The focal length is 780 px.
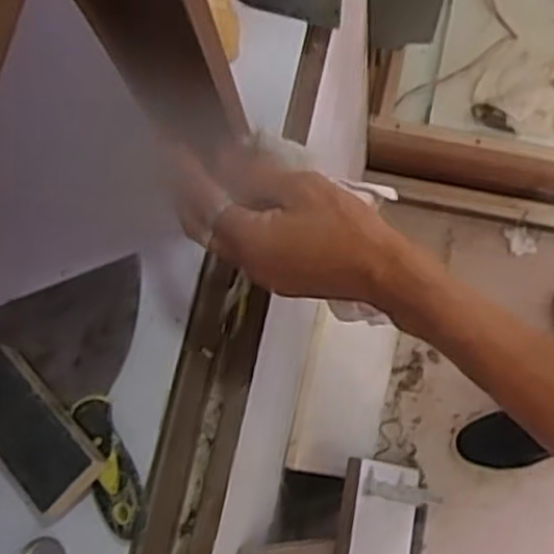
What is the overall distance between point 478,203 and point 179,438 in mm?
871

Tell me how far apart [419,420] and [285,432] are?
1.551 feet

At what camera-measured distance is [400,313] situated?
1.456 ft

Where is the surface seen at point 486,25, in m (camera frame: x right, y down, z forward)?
(0.352, -0.421, 1.303)

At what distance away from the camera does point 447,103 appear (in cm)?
127.8

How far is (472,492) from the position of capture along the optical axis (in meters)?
1.294

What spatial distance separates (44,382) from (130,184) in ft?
0.563

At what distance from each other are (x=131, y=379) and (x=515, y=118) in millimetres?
883

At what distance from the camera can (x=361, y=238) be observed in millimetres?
434

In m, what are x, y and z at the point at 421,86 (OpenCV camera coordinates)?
(0.238, -0.313, 1.288)

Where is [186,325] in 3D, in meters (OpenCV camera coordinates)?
(-0.071, 0.039, 0.626)

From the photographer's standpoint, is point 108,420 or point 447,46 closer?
point 108,420

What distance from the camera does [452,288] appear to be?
42.0 cm

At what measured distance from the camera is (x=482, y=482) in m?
1.295

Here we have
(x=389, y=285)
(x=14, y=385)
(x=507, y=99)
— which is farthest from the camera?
(x=507, y=99)

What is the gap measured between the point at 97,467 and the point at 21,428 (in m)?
0.062

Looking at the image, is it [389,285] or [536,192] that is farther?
[536,192]

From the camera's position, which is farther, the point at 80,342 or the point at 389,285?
the point at 80,342

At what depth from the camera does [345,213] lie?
439mm

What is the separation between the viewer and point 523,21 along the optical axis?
1.303 m

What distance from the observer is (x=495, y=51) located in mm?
1293

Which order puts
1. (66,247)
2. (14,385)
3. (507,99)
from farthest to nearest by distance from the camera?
(507,99)
(66,247)
(14,385)

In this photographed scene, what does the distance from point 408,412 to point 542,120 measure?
1.752 ft
